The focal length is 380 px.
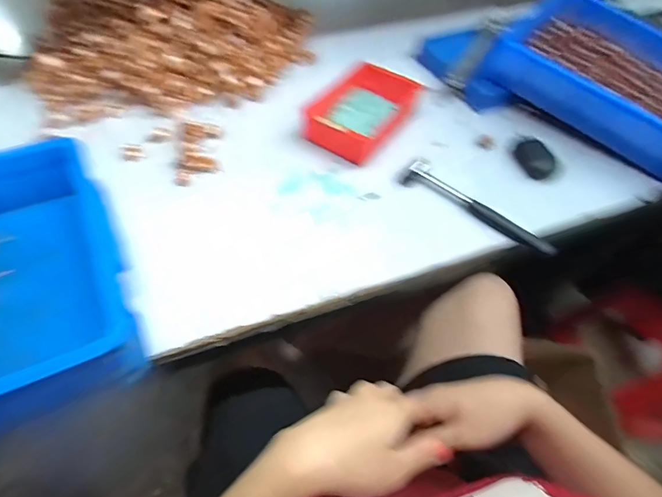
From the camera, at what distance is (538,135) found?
0.737m

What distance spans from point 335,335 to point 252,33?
0.589 meters

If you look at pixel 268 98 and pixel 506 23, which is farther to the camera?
pixel 506 23

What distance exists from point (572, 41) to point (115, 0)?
33.99 inches

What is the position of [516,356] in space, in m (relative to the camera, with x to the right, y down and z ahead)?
(0.261, 0.155, 0.576)

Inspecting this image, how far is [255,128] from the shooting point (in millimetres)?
708

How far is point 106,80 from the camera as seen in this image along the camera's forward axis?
64.2cm

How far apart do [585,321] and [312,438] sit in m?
1.366

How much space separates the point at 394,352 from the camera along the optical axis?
743mm

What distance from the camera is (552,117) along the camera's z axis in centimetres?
72.4

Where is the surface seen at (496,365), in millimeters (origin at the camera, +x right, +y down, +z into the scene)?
(228, 163, 560)

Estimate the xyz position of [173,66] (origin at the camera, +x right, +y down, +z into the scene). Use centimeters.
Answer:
(-28.2, -32.4, 66.0)

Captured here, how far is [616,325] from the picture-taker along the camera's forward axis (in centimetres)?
134.6

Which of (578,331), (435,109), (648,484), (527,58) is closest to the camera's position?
(648,484)

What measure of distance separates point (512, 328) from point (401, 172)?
0.282m

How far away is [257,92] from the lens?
28.31 inches

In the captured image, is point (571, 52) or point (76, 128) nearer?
point (76, 128)

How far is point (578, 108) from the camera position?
0.679 meters

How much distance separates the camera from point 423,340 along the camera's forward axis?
62.8cm

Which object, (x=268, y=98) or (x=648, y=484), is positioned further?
(x=268, y=98)

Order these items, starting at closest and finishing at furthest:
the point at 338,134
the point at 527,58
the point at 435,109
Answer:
1. the point at 338,134
2. the point at 527,58
3. the point at 435,109

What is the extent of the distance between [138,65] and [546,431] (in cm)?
75.9

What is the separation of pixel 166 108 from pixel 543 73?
655mm
